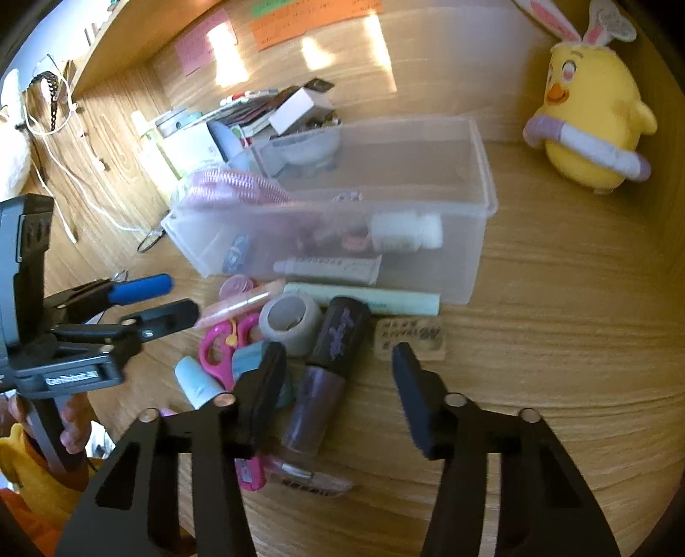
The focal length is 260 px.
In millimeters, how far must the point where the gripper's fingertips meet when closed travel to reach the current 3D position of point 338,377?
10

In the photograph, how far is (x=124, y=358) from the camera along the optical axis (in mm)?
100

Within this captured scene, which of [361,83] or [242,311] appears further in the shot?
[361,83]

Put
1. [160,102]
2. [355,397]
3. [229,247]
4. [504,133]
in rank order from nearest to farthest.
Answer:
[355,397] < [229,247] < [504,133] < [160,102]

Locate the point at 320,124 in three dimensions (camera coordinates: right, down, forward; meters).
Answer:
(-0.024, -0.226, 0.324)

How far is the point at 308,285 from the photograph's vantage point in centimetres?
18.4

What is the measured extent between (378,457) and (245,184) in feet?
0.568

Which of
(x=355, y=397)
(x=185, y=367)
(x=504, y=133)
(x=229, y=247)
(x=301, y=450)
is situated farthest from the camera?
(x=504, y=133)

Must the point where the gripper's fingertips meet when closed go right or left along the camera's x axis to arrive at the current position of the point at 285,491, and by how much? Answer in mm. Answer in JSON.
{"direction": "left", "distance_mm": 29}

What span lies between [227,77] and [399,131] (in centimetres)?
36.0

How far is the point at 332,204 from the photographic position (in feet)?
0.425

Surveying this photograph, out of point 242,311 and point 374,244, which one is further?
point 242,311

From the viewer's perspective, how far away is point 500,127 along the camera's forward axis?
0.276 metres

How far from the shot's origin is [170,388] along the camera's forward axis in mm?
172

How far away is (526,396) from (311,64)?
0.457 metres

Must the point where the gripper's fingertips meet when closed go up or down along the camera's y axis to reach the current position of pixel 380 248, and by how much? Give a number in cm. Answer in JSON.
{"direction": "up", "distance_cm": 5.7}

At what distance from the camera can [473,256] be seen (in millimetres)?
121

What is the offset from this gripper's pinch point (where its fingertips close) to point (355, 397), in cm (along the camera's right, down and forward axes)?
(0.9, 2.5, 0.6)

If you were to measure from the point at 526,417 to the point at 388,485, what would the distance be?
0.074 metres

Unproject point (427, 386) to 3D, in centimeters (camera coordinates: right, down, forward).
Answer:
(3.1, 3.5, 8.3)

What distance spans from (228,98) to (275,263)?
389 millimetres

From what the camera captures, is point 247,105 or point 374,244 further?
point 247,105

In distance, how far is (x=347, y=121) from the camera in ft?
1.171

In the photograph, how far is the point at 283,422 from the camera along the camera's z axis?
0.135 metres

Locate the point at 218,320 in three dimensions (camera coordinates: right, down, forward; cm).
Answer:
(-9.0, 2.6, 18.6)

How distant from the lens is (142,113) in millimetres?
339

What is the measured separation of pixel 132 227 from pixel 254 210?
425mm
